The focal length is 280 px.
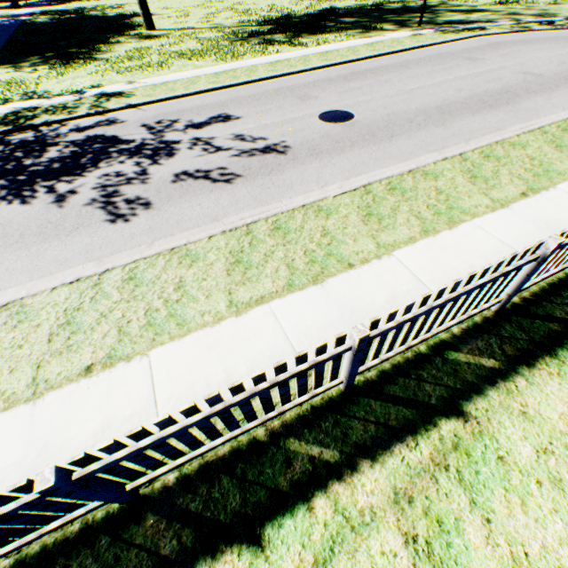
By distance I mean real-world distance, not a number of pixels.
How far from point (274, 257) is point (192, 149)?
522cm

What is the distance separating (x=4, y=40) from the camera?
78.4 ft

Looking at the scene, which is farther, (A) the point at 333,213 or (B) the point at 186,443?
(A) the point at 333,213

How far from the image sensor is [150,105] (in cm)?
1080

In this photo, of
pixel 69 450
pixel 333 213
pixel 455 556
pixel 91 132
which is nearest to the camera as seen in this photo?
pixel 455 556

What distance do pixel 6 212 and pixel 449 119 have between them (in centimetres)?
1175

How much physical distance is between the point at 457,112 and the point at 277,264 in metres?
8.24

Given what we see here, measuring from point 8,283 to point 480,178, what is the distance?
9.34 m

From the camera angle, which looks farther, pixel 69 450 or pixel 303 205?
pixel 303 205

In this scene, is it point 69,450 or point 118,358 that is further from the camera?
point 118,358

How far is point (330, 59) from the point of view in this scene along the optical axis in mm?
13164

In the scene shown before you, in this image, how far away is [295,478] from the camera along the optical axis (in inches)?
114

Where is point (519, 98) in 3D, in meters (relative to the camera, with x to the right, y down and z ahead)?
(7.50, -5.92, 9.04)

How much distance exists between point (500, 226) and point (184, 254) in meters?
5.61

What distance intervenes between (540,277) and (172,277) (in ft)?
18.0

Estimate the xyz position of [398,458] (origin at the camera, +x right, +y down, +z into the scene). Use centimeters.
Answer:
(118, 181, 295)

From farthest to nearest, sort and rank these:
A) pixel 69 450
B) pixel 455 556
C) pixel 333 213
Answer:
1. pixel 333 213
2. pixel 69 450
3. pixel 455 556

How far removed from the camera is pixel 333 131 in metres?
8.22

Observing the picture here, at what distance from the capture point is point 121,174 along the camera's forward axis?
288 inches

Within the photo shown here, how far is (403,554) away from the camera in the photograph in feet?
8.16

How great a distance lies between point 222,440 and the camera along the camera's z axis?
2.89m

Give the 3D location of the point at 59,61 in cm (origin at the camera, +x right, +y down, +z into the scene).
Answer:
(-1329, -1319, 1684)

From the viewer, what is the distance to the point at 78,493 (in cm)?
214
